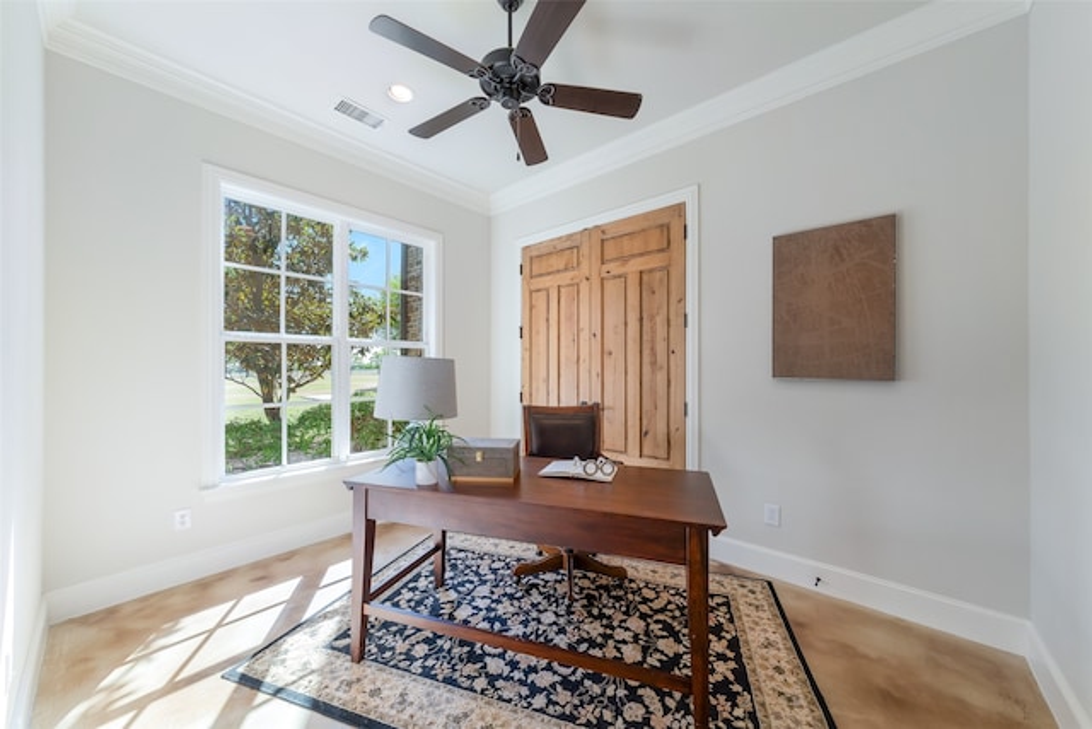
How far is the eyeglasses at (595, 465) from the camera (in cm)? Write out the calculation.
Endpoints: (575, 466), (617, 466)
True size ≈ 17.7 cm
Apparent size = 617 − 575 = 42 px
Focal length ≈ 420 px
Depth = focal length × true size / apparent size = 420 × 17.7 / 42 = 177.0 cm
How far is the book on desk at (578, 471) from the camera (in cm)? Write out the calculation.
Endpoints: (539, 470), (617, 470)
True size ≈ 33.2 cm
Apparent size = 617 − 539 = 78 px
Depth = focal length × true size / apparent size = 420 × 33.2 / 78 = 178.8 cm
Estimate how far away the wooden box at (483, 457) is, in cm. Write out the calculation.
Endpoints: (447, 459), (519, 461)
True size ≈ 29.8 cm
Apparent size = √((519 − 447)² + (461 − 459)²) = 72 px
Depth = focal length × true size / apparent size = 420 × 29.8 / 72 = 173.8 cm
